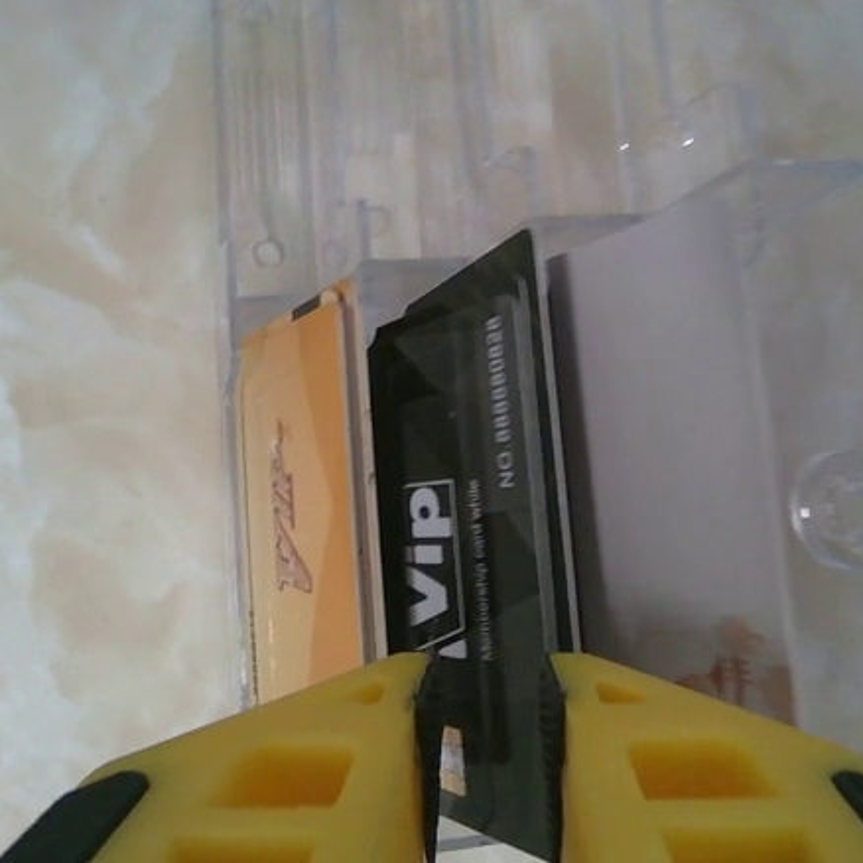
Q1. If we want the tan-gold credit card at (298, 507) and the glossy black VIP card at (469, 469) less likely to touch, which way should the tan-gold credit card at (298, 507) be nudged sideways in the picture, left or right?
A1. left

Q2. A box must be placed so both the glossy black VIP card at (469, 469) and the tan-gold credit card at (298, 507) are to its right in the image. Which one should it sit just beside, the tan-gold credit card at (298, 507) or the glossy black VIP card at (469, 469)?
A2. the tan-gold credit card

